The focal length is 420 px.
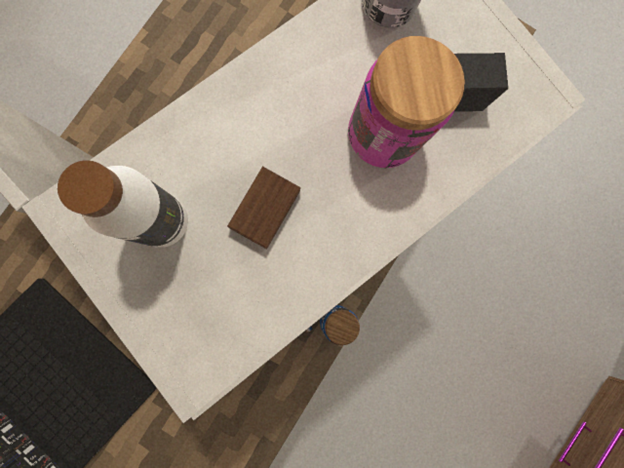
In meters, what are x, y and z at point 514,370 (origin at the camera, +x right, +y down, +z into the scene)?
(0.695, 0.470, 1.434)

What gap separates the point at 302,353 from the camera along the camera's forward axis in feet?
2.655

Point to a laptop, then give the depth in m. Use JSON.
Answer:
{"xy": [60, 383], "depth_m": 0.768}

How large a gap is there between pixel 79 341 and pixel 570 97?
33.28 inches

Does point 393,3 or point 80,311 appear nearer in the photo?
point 393,3

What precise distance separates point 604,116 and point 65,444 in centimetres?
190.8

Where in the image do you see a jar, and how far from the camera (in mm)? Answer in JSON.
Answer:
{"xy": [340, 326], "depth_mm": 718}

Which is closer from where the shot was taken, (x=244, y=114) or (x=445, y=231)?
(x=244, y=114)

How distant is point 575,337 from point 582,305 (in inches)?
4.55

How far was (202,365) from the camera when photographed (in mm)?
354

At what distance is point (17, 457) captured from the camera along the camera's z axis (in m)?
0.716

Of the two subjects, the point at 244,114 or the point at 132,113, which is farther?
the point at 132,113

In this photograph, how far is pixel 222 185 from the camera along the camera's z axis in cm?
37.1

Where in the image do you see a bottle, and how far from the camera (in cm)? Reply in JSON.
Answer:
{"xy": [122, 204], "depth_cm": 24.7}

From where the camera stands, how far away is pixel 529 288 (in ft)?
4.814

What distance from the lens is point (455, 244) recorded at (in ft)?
4.819

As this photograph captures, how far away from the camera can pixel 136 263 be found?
0.360m

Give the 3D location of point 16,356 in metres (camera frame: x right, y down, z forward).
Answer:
(-0.544, 0.225, 0.768)

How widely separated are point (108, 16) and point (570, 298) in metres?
1.918

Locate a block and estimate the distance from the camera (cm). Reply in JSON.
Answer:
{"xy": [264, 208], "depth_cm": 35.2}

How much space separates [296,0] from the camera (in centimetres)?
88.5
